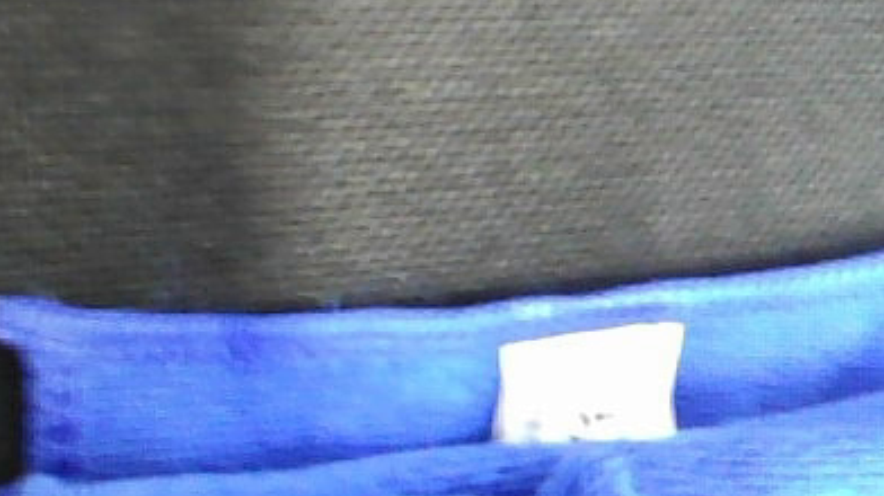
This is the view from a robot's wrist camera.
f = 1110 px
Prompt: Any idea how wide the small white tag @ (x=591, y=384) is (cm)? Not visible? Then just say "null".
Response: 1.3cm

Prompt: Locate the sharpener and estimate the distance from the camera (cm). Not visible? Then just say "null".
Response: null

